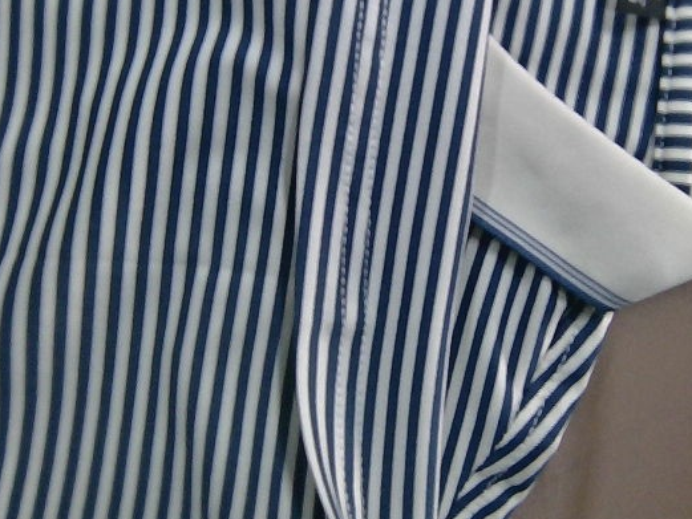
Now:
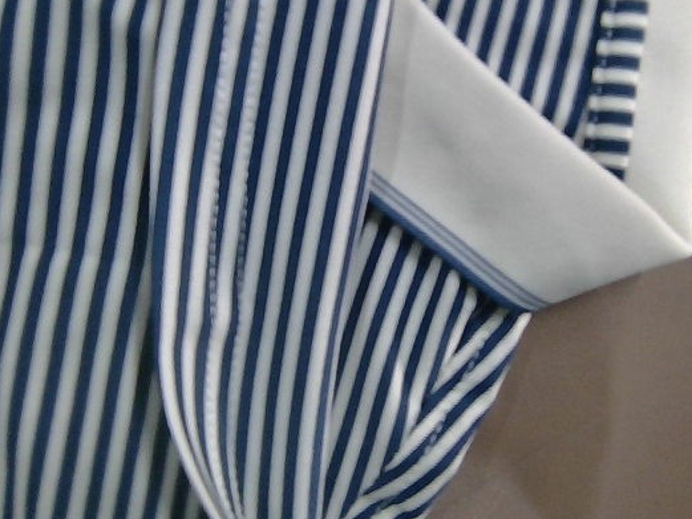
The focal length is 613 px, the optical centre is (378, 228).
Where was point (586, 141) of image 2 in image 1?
[655, 163]
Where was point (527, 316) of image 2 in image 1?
[612, 314]
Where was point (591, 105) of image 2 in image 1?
[657, 132]
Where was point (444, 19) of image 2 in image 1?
[526, 66]
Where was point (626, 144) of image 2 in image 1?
[690, 163]
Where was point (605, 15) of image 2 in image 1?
[664, 56]
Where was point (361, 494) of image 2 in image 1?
[475, 470]
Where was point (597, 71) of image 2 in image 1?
[660, 103]
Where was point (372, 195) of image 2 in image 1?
[474, 215]
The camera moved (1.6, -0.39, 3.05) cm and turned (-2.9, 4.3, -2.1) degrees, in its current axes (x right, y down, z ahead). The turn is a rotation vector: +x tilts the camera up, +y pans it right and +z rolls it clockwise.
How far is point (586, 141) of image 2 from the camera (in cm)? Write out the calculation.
Match in image 1: (655, 163)
Lens distortion: small
Without the rotation = (655, 163) rotated by (2.9, -4.3, 2.1) degrees = (605, 143)
Disparity in x = 605 - 586 = 19 px
Pixels from centre = 605 - 378 = 227 px
Depth = (focal length · move right - pixels from centre · move ahead) / disparity = (613 · 1.6 - 227 · 3.05) / 19 = (980.8 - 692.35) / 19 = 288.45 / 19 = 15.2 cm
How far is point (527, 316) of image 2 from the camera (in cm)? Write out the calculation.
Match in image 1: (612, 314)
Lens distortion: small
Without the rotation = (612, 314) rotated by (2.9, -4.3, 2.1) degrees = (557, 288)
Disparity in x = 557 - 527 = 30 px
Pixels from centre = 557 - 378 = 179 px
Depth = (focal length · move right - pixels from centre · move ahead) / disparity = (613 · 1.6 - 179 · 3.05) / 30 = (980.8 - 545.95) / 30 = 434.85 / 30 = 14.5 cm
